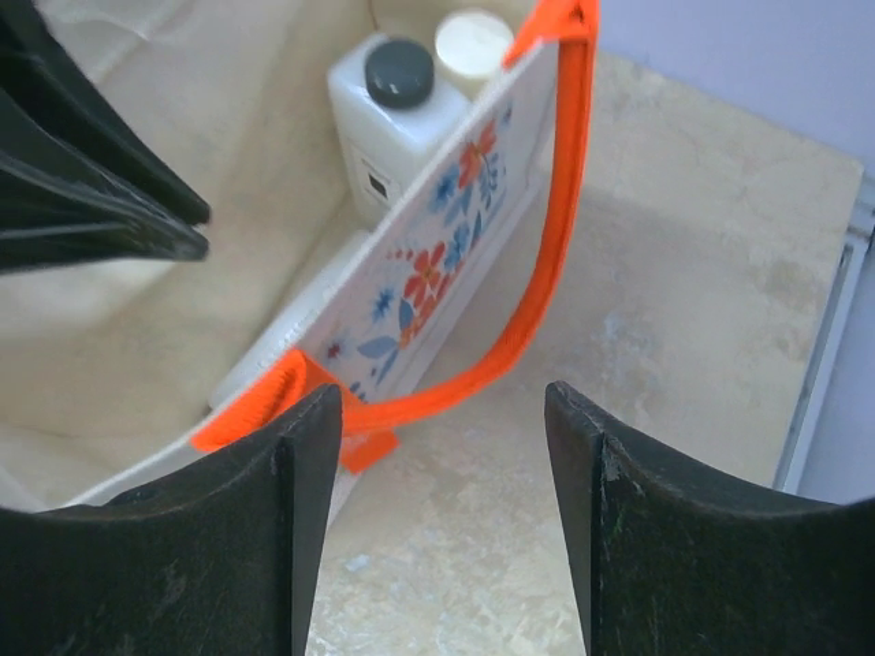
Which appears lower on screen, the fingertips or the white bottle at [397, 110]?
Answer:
the fingertips
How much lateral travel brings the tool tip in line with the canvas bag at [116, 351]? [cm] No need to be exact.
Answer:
left 19
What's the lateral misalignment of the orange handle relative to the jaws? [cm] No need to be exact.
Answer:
right 4
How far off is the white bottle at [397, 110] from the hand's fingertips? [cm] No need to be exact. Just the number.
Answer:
18
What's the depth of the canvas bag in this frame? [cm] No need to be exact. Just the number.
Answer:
31
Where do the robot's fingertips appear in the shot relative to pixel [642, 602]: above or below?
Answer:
above
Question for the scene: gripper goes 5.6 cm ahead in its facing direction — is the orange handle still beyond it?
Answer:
yes
